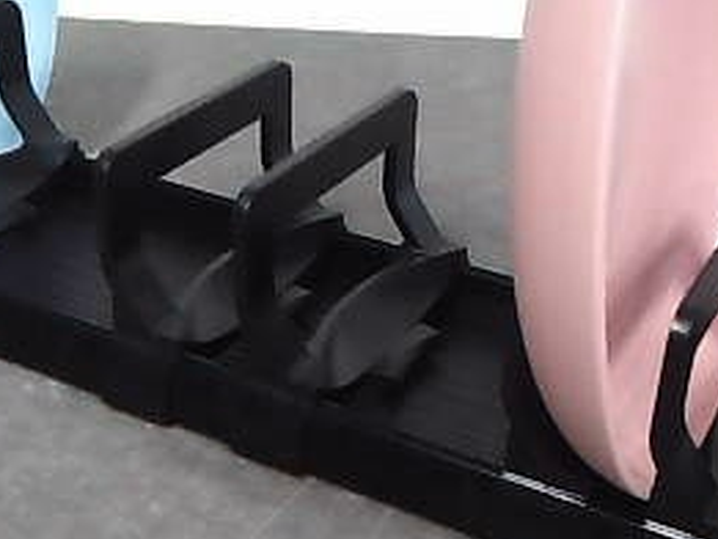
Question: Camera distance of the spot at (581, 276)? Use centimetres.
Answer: 23.8 cm

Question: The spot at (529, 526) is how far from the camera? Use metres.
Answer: 0.317 m

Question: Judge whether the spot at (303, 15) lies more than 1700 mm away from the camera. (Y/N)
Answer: N

